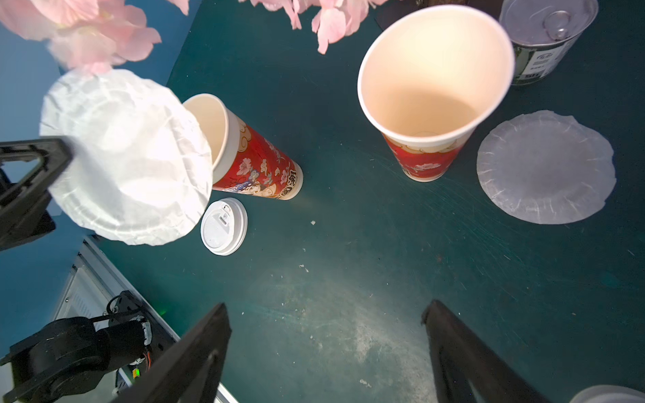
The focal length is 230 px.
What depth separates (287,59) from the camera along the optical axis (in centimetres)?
41.4

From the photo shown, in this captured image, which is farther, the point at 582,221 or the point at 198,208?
the point at 582,221

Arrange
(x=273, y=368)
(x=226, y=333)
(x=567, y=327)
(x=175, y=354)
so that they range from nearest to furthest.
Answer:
(x=175, y=354)
(x=226, y=333)
(x=567, y=327)
(x=273, y=368)

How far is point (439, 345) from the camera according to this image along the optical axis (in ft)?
0.296

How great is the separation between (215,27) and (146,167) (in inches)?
21.20

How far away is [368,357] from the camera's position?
286mm

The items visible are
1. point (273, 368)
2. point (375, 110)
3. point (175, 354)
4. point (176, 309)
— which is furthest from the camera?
point (176, 309)

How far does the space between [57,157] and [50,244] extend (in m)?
0.601

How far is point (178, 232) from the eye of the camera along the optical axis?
14.5cm

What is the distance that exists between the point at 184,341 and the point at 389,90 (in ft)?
0.618

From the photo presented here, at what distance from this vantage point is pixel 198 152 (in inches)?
5.17

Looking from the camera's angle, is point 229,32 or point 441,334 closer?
point 441,334

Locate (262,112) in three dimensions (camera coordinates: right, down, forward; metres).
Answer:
(-0.109, -0.152, 0.415)

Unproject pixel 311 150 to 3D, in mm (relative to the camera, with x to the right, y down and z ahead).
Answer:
(-17, -77, 363)

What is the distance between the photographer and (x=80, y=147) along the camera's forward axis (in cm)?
14.6

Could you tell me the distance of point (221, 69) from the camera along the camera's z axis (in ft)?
1.576

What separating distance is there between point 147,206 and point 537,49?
0.358 m

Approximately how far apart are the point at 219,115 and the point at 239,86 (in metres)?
0.287

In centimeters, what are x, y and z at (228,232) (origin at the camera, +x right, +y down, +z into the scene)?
(-15.2, 4.6, 37.4)

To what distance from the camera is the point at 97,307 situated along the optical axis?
1.643 feet

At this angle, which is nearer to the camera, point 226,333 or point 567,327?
point 226,333

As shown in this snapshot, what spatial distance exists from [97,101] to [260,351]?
0.335 metres

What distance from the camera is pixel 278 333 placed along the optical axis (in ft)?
1.100
